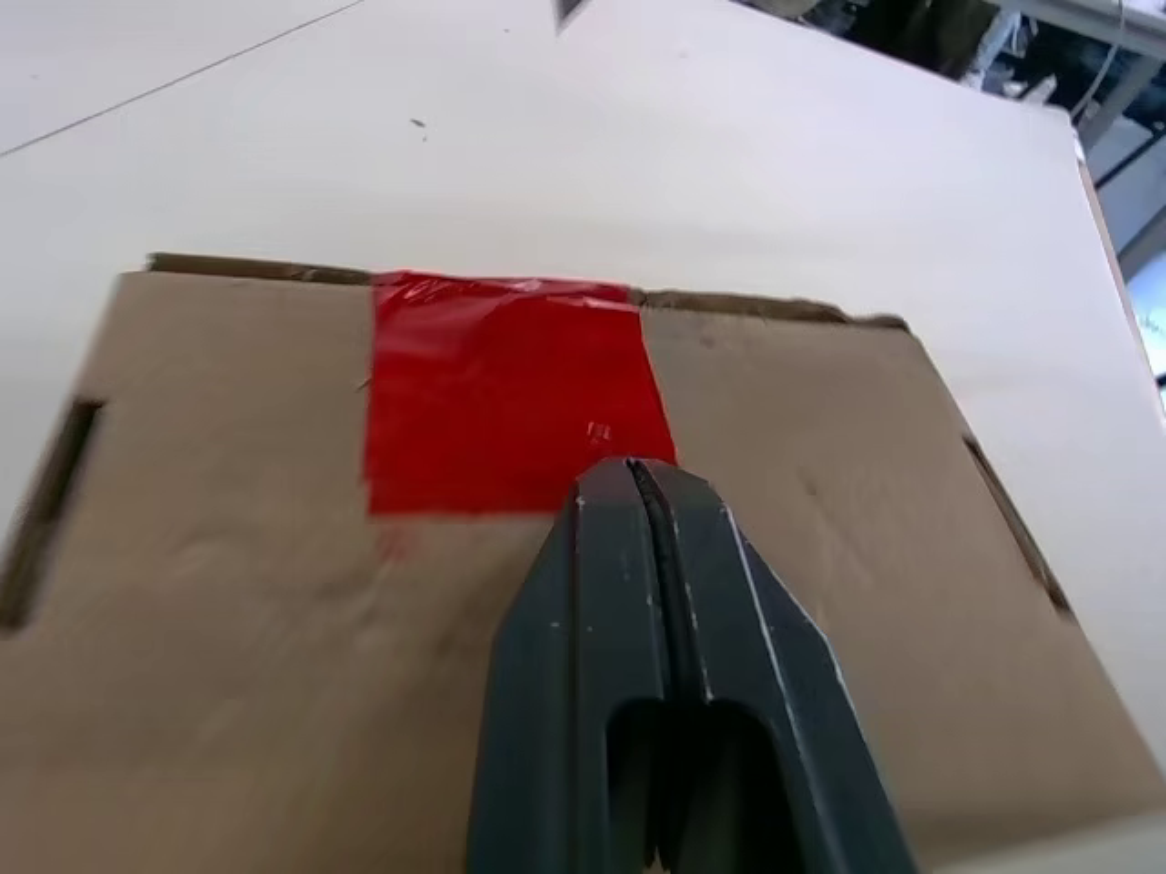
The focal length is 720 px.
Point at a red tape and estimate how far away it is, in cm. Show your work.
Pixel: (512, 383)
Endpoints: (370, 392), (656, 392)
Size in the image = 656 - 370 = 286 px
True size: about 4.5 cm
Distance = focal length * true size / size in the image = 720 * 4.5 / 286 = 11.3 cm
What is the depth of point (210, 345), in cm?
11.1
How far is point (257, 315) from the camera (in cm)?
11.3
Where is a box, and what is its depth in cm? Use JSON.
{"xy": [245, 660], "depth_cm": 8.2}
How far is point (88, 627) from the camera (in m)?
0.082
